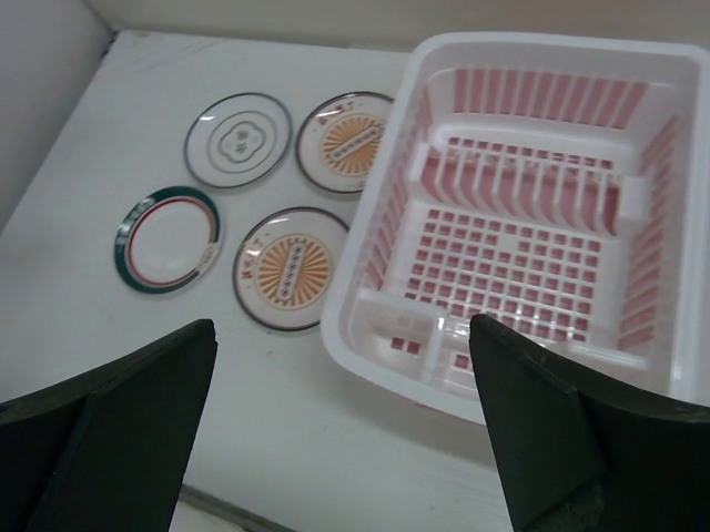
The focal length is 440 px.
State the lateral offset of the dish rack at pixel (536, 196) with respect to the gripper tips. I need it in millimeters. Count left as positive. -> -219
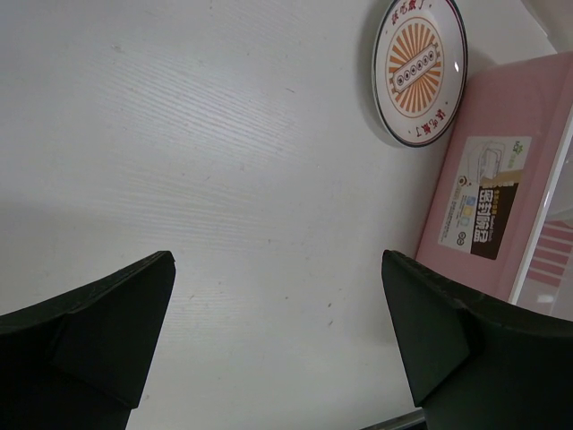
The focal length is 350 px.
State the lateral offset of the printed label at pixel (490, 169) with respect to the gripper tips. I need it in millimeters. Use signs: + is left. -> -256
